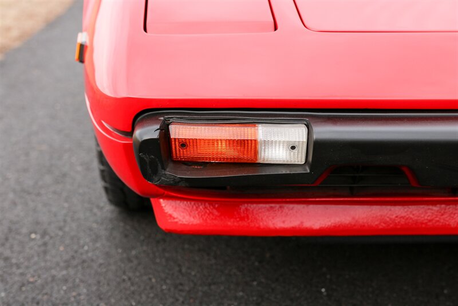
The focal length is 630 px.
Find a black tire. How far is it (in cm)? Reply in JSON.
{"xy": [117, 187], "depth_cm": 125.7}
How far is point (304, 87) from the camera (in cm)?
87.0
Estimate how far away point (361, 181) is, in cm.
99.3
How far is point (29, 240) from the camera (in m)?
1.290
